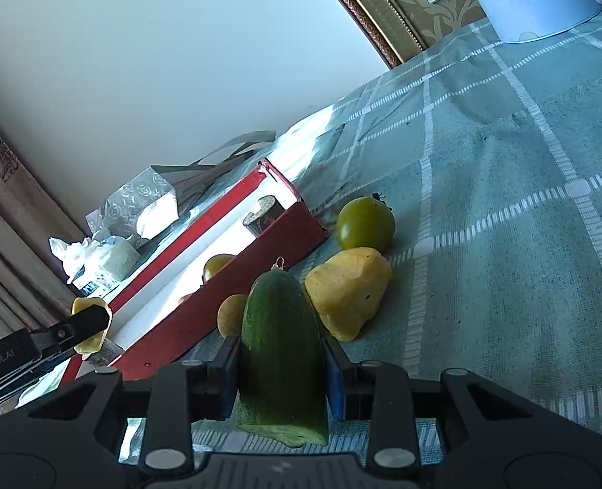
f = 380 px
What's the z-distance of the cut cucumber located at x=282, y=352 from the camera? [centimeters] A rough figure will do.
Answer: 12 cm
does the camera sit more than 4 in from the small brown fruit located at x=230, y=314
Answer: yes
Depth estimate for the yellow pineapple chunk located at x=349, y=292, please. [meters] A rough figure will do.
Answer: 0.17 m
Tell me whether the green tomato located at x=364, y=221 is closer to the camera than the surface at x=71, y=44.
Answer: yes
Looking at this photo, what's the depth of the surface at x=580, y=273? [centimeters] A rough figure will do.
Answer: 12 cm
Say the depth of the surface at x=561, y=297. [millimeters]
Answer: 120 mm
